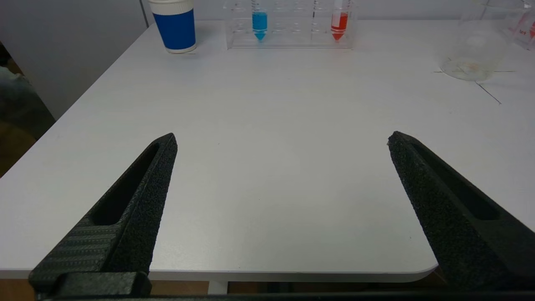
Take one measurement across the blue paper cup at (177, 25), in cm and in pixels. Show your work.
Actual size ≈ 6.4 cm
Opposite edges: (157, 27), (194, 24)
Size in pixels = √((194 − 157)² + (27 − 24)²) = 37 px
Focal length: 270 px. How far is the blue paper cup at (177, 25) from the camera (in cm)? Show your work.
Distance = focal length × actual size / size in pixels = 270 × 6.4 / 37 = 46.7 cm
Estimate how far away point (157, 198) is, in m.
0.097
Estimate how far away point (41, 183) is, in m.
0.278
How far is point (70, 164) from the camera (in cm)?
29.7
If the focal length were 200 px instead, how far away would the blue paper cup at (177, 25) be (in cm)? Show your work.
Distance = focal length × actual size / size in pixels = 200 × 6.4 / 37 = 34.6 cm
